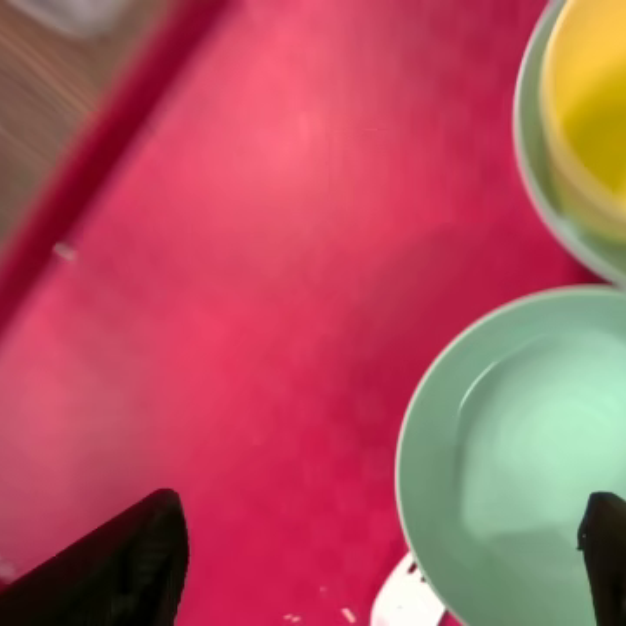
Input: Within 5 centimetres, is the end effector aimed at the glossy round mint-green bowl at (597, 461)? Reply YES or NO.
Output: NO
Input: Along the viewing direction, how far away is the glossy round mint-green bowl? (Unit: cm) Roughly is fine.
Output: 22
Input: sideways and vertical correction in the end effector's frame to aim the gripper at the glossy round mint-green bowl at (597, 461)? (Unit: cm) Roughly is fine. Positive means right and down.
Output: 8, 7
